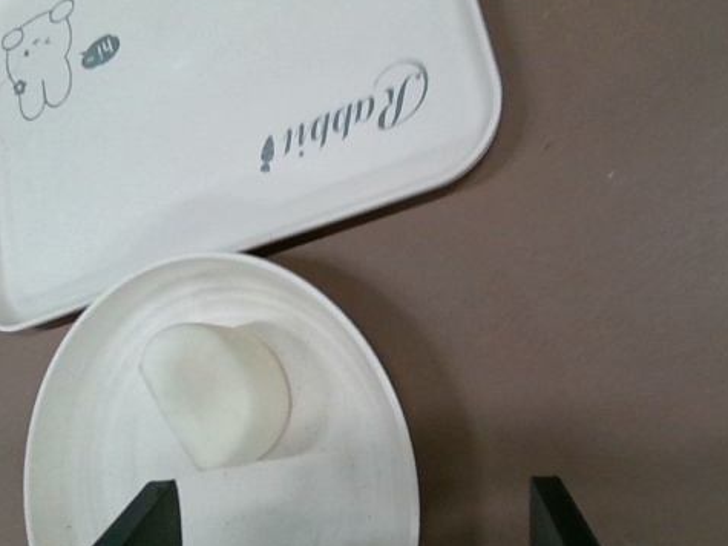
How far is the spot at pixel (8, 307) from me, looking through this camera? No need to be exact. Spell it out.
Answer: three hundred thirty-four millimetres
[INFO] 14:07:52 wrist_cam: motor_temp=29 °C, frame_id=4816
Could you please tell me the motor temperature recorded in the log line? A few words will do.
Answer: 29 °C
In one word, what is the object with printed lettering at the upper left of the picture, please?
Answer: Tray
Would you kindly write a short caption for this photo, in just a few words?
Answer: White dishes on a brown surface
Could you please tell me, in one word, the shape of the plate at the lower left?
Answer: Round
